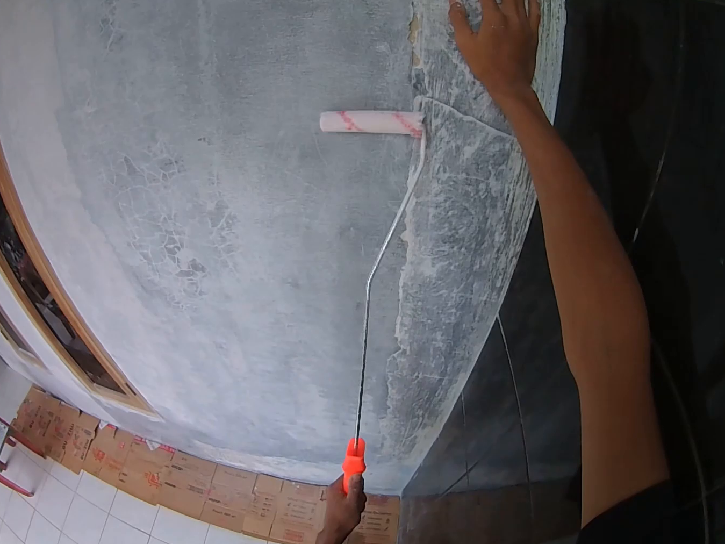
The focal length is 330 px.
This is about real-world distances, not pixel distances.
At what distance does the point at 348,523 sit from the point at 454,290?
0.41 meters

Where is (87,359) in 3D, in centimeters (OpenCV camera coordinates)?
(-240.5, 76.2, 207.9)

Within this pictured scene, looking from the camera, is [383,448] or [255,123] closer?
[255,123]

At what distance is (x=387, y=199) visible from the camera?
424 mm

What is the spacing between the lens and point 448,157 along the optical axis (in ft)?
1.26

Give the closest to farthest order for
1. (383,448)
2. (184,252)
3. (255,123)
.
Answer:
(255,123)
(184,252)
(383,448)

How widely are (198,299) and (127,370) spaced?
60.6 centimetres

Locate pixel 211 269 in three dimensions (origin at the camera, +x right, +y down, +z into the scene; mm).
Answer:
(-261, -6, 531)

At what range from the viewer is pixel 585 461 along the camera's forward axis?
0.500ft

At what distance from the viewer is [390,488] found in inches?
51.39

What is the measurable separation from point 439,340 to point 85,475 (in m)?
2.12

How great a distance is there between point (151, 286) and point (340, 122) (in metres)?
0.50

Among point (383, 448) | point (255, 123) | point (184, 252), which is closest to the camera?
point (255, 123)

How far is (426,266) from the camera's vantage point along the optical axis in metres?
0.49

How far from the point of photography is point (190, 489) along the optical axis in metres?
1.25

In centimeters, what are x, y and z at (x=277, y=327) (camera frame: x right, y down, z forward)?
(-16.2, 10.7, 61.2)

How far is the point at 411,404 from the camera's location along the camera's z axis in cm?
76.0

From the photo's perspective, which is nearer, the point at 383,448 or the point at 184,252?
the point at 184,252

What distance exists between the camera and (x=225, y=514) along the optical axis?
46.10 inches

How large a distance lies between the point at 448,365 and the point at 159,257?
1.977ft

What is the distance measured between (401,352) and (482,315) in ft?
0.58

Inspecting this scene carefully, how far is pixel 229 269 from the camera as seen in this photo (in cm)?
52.5
